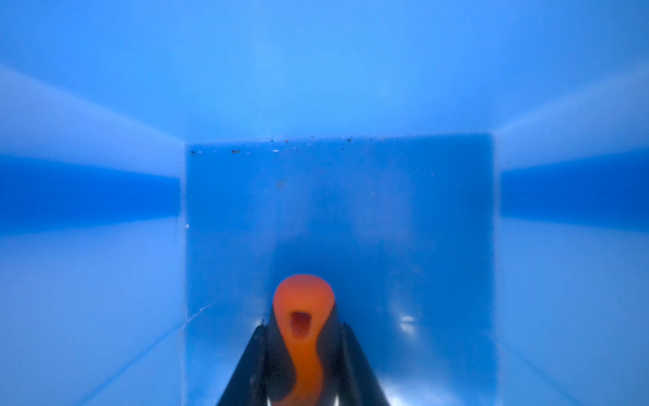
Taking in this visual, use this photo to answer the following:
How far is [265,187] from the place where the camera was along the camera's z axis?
4.11 inches

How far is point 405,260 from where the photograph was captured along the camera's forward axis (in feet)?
0.34

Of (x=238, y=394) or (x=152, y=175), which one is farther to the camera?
(x=152, y=175)

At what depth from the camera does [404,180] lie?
0.335 feet

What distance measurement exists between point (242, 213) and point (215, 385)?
2.88 inches

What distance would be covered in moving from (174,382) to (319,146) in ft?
0.37

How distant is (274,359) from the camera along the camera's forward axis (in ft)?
0.25

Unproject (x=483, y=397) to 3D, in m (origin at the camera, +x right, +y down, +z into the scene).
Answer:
(0.062, 0.072, 0.104)

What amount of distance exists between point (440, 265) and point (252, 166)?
0.285 ft

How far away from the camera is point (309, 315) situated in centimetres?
8.3

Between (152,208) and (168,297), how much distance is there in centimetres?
3.6

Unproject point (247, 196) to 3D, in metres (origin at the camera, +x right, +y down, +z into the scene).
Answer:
(-0.034, -0.003, 0.105)

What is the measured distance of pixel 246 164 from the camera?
0.342ft

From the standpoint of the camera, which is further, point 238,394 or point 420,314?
point 420,314

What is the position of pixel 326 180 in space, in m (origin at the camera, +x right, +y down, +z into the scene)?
(0.000, -0.009, 0.103)

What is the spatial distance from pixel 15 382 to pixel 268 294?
0.236 ft

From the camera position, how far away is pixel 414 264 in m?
0.10

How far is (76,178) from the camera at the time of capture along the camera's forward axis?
2.42 inches

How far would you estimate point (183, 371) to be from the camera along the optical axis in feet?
0.35

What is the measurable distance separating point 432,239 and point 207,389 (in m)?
0.12
